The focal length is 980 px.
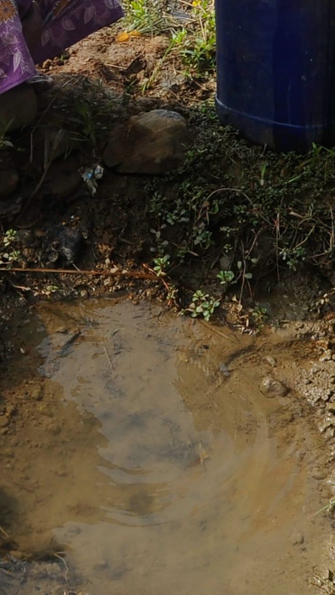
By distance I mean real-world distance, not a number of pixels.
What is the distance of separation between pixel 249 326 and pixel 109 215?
0.62 m

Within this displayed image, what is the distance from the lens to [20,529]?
257cm

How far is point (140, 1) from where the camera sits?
4.05 m

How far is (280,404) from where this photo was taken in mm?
2885

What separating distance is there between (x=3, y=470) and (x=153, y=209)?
103cm

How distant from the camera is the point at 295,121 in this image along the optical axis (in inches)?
125

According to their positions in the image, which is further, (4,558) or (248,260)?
(248,260)

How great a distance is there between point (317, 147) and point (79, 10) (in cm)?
99

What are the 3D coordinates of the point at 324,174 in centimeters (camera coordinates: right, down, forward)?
(51, -40, 319)

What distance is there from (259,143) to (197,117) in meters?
0.29

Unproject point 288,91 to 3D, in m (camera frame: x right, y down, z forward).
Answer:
(0.39, -0.66, 3.11)

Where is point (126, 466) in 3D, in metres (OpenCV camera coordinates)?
(-0.11, 0.46, 2.73)

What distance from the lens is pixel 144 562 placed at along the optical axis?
250 cm

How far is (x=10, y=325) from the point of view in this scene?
3110 millimetres

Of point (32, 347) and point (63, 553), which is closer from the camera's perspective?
point (63, 553)

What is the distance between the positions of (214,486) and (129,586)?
1.23 feet

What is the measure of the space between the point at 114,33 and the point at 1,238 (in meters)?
1.23

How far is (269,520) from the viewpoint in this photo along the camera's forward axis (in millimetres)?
2594

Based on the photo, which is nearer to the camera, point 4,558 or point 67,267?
point 4,558

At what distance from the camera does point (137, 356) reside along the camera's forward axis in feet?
9.96

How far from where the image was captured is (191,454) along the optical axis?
9.06 ft
